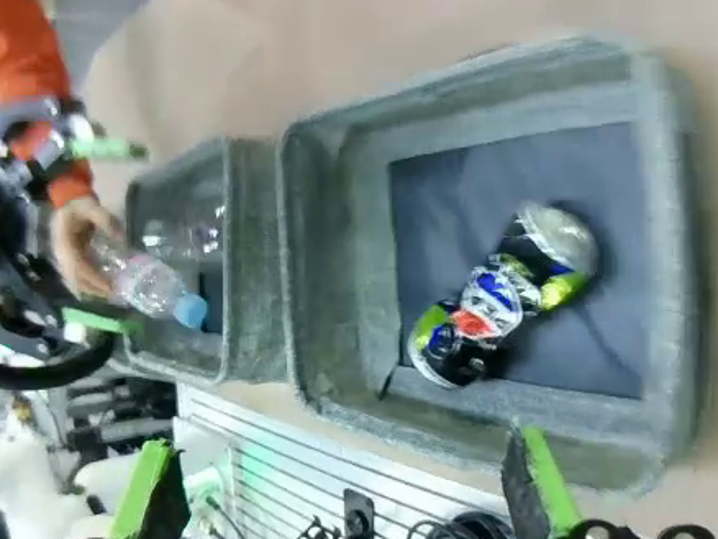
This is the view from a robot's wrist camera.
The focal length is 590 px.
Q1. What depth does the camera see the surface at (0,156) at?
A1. roughly 299 millimeters

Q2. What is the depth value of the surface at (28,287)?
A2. roughly 305 millimeters

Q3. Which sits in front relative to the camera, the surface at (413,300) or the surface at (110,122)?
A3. the surface at (413,300)

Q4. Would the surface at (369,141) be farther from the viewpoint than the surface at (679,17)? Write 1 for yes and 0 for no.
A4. 1

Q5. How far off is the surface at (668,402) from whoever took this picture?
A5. roughly 237 millimeters

